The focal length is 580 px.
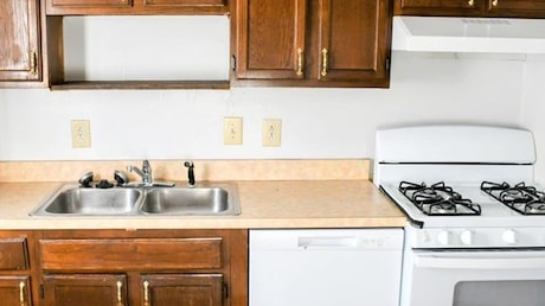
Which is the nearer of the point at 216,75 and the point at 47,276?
the point at 47,276

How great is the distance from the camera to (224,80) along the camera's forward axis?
2543 millimetres

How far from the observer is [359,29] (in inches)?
88.9

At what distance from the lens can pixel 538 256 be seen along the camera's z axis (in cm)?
208

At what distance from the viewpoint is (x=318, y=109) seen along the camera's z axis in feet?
8.60

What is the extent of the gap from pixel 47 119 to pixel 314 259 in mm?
1332

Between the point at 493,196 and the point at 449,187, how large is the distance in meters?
0.17

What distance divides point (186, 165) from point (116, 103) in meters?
0.42

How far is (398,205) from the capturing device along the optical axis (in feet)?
7.37

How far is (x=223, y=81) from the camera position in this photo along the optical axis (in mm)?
2516

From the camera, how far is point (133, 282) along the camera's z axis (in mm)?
2093

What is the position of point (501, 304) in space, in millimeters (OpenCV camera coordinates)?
(836, 552, 2151)

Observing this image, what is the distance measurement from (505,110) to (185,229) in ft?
5.19

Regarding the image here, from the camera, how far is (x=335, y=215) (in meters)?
2.14

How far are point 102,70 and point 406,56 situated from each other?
4.44ft

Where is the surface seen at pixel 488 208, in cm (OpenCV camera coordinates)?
(83, 21, 226)

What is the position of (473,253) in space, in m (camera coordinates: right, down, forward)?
(0.71, 0.36, 2.09)

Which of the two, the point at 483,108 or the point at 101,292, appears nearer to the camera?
the point at 101,292

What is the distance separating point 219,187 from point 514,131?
52.5 inches

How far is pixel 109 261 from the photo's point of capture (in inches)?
81.5

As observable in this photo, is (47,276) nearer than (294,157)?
Yes
